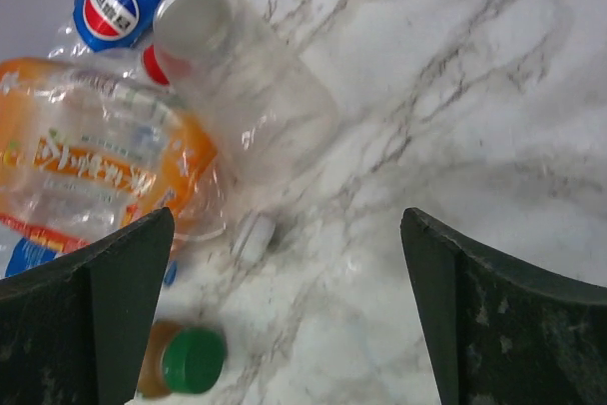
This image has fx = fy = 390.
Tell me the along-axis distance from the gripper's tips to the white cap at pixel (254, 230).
4.7 centimetres

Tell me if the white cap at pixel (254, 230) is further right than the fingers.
no

